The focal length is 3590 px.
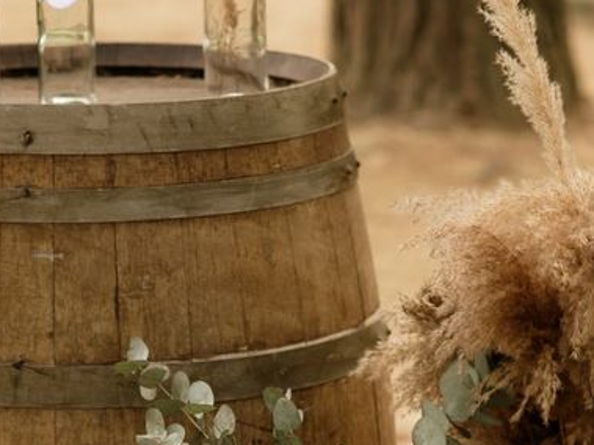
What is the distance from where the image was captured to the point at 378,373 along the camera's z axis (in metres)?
5.39

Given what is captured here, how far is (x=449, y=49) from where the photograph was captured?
48.7 feet

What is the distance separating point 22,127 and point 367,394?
0.91 m

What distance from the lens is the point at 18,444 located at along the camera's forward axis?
5190 mm

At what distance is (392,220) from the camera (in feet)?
44.3

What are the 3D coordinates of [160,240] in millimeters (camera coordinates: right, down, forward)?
(-198, 26, 5222)

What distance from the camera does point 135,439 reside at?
5.17 metres

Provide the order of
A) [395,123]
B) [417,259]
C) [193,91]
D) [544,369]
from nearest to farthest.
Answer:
[544,369], [193,91], [417,259], [395,123]

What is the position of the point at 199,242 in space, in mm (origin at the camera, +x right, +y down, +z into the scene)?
(-143, 29, 5268)

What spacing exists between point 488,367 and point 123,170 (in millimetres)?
597

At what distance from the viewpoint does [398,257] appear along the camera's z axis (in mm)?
12644

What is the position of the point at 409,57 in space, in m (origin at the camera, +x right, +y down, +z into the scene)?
(0.47, -0.69, 15.04)

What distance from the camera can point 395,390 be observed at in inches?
210

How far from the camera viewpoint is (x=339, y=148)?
18.7ft

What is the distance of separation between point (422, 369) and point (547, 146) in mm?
391

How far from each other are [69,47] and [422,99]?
943cm

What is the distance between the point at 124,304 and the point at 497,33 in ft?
2.20

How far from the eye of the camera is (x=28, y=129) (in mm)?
5131

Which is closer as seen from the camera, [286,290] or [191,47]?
[286,290]

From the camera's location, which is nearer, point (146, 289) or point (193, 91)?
point (146, 289)

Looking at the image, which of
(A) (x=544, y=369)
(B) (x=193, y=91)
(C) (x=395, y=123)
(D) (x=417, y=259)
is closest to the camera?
(A) (x=544, y=369)

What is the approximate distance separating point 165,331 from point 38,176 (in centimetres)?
30

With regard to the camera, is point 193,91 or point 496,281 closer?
point 496,281
